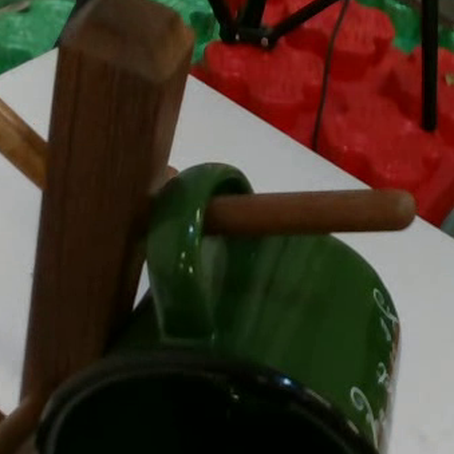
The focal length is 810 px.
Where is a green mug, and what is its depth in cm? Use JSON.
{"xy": [244, 382], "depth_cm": 17.0}
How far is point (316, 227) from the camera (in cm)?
17.4
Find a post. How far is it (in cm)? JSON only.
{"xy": [125, 58], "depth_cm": 15.5}
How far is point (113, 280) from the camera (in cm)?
19.7
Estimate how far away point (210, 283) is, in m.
0.18
